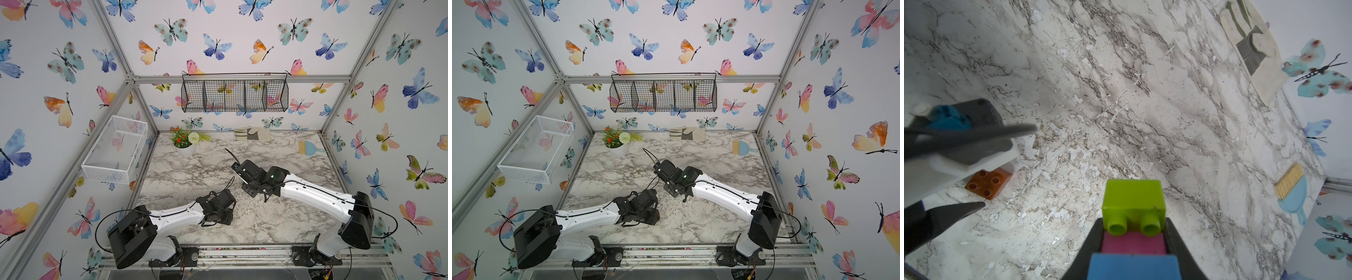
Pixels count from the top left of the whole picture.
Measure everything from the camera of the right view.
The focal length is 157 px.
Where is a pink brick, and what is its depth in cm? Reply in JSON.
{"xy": [1133, 245], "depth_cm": 7.2}
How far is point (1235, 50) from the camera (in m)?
0.366
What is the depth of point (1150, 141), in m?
0.289
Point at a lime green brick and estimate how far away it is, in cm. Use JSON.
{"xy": [1133, 196], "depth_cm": 7.7}
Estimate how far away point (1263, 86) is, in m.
0.388
